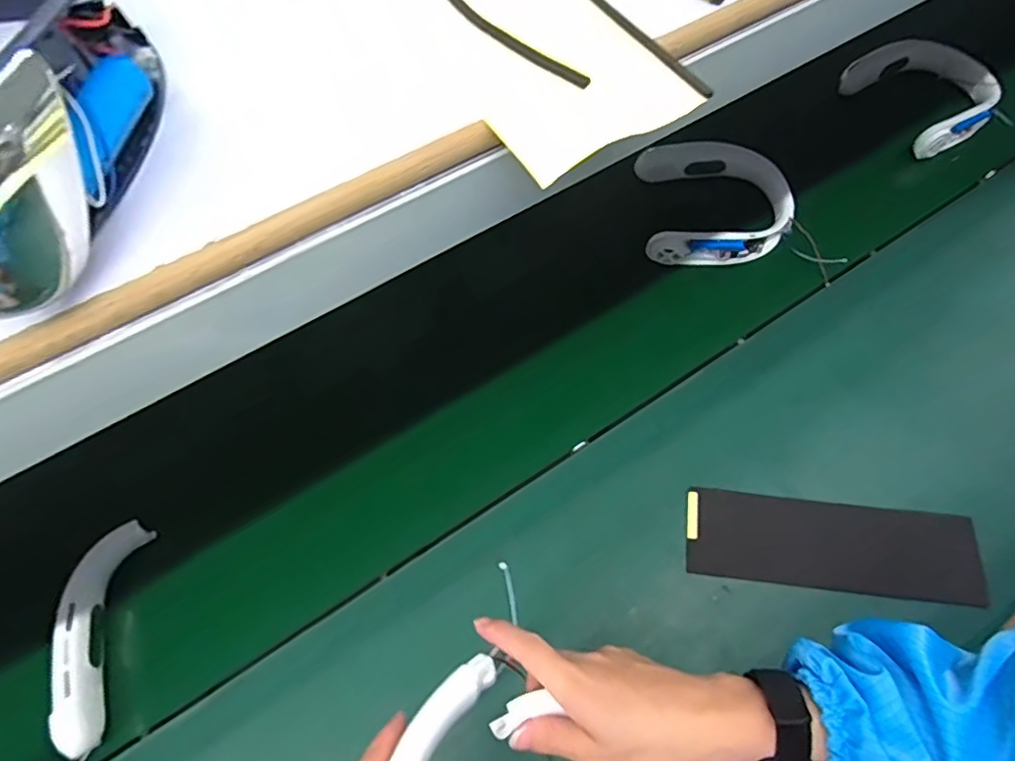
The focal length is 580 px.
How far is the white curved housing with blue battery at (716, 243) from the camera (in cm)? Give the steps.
Endpoints: (637, 178), (786, 178)
Physical size ≈ 20.5 cm
Size in pixels = 786 − 637 = 149 px
Distance from the camera = focal length × physical size / size in pixels = 580 × 20.5 / 149 = 79.8 cm
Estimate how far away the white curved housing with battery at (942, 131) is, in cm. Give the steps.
Endpoints: (873, 50), (973, 136)
Physical size ≈ 20.8 cm
Size in pixels = √((973 − 873)² + (136 − 50)²) = 132 px
Distance from the camera = focal length × physical size / size in pixels = 580 × 20.8 / 132 = 91.4 cm
